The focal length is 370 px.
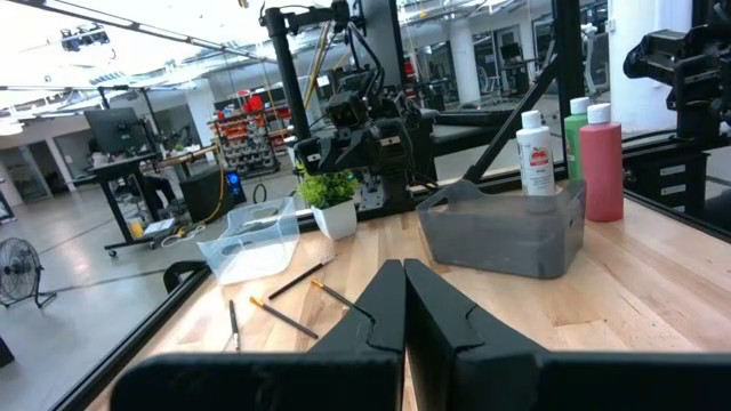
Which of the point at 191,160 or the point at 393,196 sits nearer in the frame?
the point at 393,196

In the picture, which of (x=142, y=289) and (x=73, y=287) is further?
(x=73, y=287)

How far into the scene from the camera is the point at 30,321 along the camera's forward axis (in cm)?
278.2

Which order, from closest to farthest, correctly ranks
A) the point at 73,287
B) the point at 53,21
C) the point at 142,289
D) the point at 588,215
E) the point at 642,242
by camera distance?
the point at 642,242, the point at 588,215, the point at 142,289, the point at 73,287, the point at 53,21

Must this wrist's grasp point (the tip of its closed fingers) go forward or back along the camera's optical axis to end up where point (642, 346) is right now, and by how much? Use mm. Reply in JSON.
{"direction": "forward", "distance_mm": 196}

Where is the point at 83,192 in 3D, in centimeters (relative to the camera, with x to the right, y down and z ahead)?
(-412.9, -24.5, 530.4)

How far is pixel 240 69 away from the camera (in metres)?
4.968

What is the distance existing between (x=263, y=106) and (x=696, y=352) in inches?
196.19

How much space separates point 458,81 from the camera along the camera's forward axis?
15.715 feet

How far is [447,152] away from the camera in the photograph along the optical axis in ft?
3.759

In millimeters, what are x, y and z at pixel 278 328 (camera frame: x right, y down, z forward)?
(-115, 150, 467)

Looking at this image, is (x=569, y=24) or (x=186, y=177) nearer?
(x=569, y=24)

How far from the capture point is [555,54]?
706 mm

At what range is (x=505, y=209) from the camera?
0.511 meters

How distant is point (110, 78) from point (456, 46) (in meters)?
4.429

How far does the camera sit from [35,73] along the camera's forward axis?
4.305 metres

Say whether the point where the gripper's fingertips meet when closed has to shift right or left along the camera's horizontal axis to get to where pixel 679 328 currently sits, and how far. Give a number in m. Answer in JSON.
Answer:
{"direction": "right", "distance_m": 0.258}

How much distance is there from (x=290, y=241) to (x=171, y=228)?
11.814ft

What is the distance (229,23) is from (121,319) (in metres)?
3.683

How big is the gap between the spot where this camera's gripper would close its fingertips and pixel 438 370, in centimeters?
4.2

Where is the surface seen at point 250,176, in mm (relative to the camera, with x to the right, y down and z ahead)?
(-1570, -438, 4918)

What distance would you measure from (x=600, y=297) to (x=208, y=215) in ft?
13.750

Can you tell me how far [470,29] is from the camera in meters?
4.718

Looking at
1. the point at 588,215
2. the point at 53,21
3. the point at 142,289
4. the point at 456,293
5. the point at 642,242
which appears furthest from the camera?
the point at 53,21

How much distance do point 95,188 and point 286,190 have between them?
3.215 metres

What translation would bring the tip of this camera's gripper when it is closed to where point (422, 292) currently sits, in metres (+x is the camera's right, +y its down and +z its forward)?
(0.002, -0.001, -0.028)

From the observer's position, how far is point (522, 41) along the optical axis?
183.24 inches
